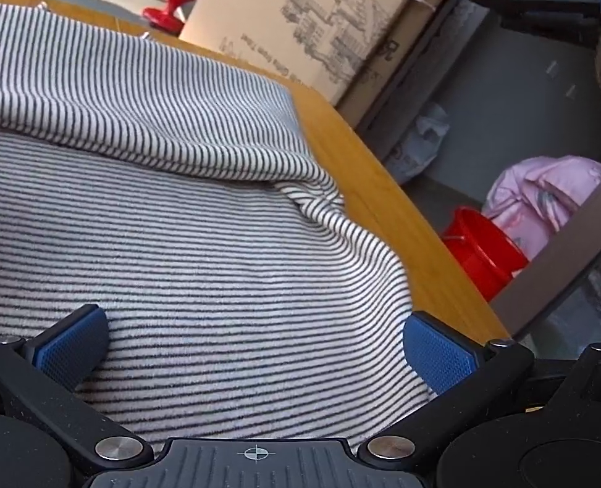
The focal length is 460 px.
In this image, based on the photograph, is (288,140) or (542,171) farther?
(542,171)

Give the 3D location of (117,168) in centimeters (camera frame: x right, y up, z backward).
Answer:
(-9.0, 3.6, -21.4)

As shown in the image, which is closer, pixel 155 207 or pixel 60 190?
pixel 60 190

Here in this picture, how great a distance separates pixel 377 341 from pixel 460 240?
946mm

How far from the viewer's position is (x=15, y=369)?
0.251 feet

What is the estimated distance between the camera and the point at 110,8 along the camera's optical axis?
187.6cm

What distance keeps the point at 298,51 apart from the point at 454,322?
2.272 feet

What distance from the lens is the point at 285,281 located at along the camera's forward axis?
228 mm

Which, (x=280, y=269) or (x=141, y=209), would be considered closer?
(x=141, y=209)

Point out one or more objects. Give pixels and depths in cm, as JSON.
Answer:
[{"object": "striped shirt", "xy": [142, 227], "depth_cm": 19.6}]

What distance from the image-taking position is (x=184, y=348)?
163 mm

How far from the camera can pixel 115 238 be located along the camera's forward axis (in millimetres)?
181

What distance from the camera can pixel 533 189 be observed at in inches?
50.09

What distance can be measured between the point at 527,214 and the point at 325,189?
124.4 cm

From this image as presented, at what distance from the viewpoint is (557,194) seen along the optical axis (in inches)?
47.07

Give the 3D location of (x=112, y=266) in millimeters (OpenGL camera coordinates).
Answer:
(-73, -10, -170)

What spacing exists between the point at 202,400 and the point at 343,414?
0.064m

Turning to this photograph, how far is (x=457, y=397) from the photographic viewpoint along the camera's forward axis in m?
0.079
